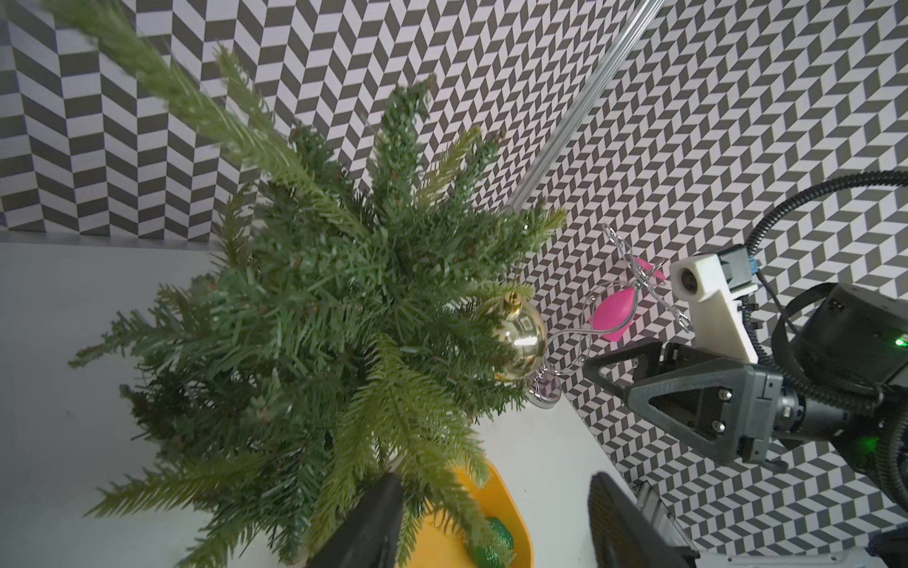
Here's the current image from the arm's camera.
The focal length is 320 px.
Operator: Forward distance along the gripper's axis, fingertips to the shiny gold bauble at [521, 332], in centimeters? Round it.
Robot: About 11 centimeters.
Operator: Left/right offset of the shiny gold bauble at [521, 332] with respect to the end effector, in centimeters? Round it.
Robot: Right 3 centimeters.
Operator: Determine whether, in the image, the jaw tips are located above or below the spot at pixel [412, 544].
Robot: Above.
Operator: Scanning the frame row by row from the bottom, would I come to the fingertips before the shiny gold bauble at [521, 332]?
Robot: Yes.
